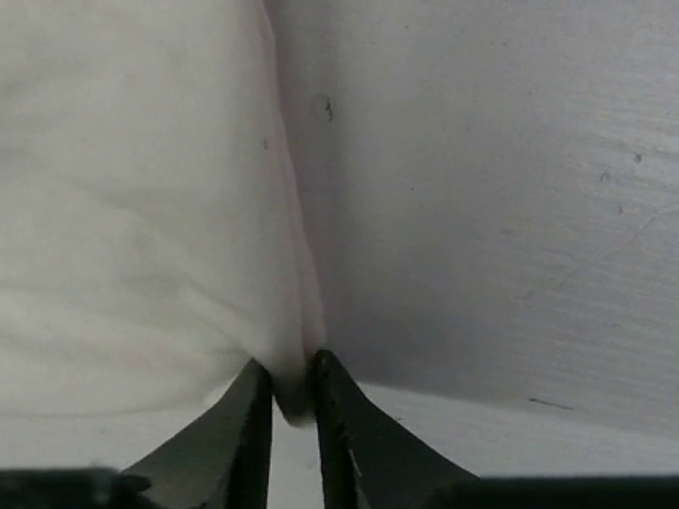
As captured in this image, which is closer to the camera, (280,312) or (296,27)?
(296,27)

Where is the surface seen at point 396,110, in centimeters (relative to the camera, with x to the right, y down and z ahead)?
(1.0, -2.5, 11.3)

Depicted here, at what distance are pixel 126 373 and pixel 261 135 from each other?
0.239ft

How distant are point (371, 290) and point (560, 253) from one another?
3.9cm

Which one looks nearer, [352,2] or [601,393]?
[352,2]

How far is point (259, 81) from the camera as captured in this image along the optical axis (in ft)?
0.355

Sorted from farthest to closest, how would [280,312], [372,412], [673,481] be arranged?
[280,312], [372,412], [673,481]

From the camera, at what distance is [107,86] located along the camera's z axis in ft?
0.366

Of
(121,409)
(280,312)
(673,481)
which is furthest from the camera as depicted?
(121,409)

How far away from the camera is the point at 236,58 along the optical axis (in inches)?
4.12

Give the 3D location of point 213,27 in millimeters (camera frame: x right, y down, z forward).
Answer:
(-21, -37, 102)

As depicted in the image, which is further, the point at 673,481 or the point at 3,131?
the point at 3,131

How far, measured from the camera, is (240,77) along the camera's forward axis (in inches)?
4.19

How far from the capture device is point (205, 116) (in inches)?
4.35

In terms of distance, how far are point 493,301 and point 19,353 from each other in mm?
110

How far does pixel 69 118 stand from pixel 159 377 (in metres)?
0.066

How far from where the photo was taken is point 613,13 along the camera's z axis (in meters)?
0.098

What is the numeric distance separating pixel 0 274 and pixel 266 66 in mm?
78

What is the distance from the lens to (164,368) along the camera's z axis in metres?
0.148

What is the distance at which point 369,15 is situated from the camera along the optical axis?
4.14 inches

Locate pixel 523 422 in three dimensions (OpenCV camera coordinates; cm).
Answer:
(4.2, 3.9, 14.5)

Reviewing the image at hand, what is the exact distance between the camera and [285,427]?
164 mm

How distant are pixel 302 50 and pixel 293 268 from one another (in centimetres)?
4.4
